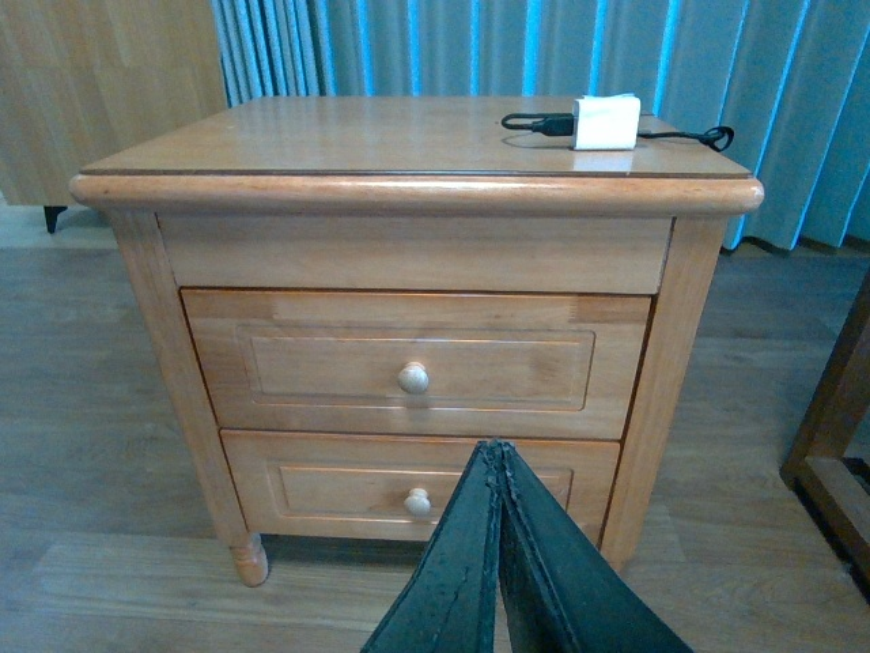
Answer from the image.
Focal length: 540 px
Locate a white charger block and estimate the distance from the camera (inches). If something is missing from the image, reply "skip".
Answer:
(608, 121), 16.3 inches
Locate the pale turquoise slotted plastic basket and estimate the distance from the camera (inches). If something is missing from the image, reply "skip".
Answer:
skip
